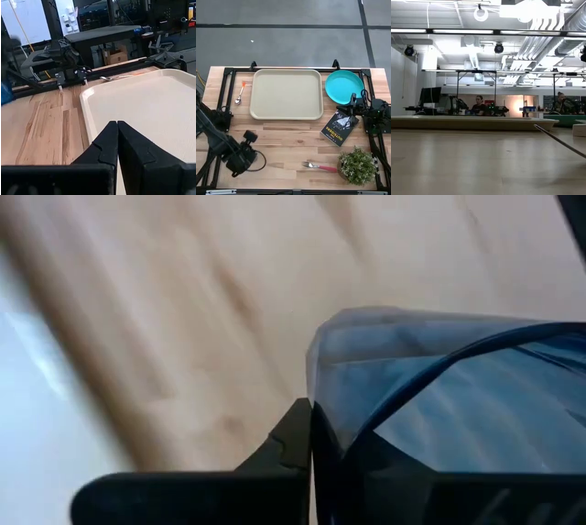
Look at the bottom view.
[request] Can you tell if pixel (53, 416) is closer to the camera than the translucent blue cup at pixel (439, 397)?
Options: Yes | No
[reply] No
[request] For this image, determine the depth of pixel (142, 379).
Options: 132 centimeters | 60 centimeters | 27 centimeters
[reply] 27 centimeters
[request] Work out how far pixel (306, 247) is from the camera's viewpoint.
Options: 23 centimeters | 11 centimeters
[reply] 23 centimeters
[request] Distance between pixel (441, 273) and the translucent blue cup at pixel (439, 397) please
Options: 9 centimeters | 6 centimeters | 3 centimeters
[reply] 9 centimeters
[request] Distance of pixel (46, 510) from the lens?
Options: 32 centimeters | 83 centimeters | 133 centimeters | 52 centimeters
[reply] 32 centimeters
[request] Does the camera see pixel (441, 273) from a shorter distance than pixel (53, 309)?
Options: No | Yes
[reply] Yes
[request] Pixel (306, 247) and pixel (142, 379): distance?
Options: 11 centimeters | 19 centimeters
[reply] 19 centimeters
